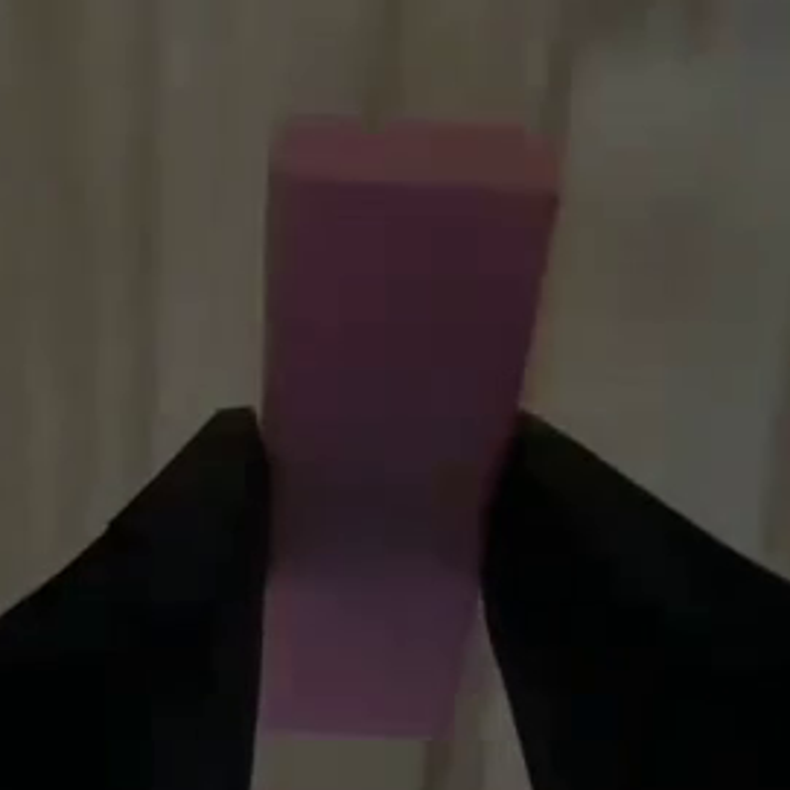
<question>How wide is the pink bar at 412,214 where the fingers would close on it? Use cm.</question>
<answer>It measures about 2.3 cm.</answer>
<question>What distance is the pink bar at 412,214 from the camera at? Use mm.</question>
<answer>Looks like 80 mm.</answer>
